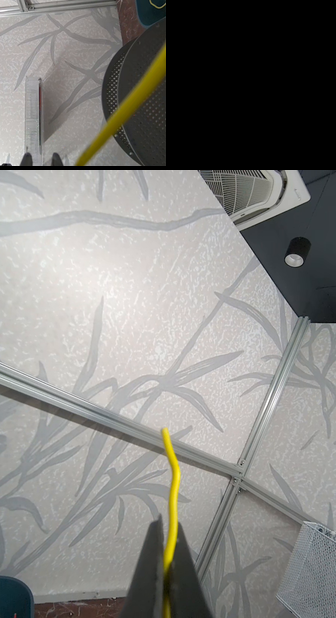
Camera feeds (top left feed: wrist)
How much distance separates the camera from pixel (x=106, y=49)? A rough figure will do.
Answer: It's 0.73 m away.
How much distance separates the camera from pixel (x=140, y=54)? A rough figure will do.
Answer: It's 0.21 m away.
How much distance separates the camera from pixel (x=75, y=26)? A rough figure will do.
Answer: It's 0.72 m away.
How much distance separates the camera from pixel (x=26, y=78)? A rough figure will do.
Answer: It's 0.66 m away.
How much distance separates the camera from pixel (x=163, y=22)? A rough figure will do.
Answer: It's 0.22 m away.
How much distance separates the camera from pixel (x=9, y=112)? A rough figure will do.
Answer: It's 0.63 m away.
